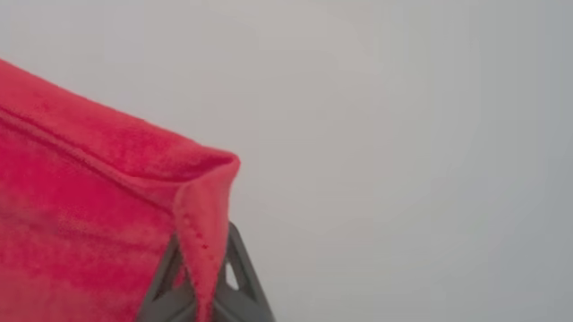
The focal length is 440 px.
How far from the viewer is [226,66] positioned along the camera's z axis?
44.9cm

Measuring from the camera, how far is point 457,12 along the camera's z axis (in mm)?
366

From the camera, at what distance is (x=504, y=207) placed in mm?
412

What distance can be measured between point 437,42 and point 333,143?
124mm

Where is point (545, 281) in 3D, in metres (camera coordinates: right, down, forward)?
(0.226, 0.107, 0.426)

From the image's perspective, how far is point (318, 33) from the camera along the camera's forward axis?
16.03 inches

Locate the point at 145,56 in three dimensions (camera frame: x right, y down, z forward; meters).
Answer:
(-0.155, -0.116, 0.474)

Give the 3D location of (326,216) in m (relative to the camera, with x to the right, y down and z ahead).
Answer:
(0.041, 0.058, 0.481)

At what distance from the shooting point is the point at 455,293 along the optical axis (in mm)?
464

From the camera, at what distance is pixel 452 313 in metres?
0.475

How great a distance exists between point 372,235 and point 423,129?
0.124 m

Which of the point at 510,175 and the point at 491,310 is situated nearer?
the point at 510,175

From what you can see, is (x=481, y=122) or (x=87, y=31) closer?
(x=481, y=122)

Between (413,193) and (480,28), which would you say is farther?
(413,193)

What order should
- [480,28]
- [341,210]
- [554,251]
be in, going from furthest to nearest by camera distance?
[341,210] > [554,251] > [480,28]

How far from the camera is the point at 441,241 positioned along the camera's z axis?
0.446 meters

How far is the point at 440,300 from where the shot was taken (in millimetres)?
474

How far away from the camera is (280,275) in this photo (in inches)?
21.22

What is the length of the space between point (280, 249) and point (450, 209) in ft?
0.619

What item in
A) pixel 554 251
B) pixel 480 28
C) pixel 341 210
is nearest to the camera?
pixel 480 28

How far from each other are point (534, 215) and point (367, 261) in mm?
156

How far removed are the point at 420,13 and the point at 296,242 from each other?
0.864 feet

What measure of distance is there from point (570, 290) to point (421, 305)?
0.423 feet
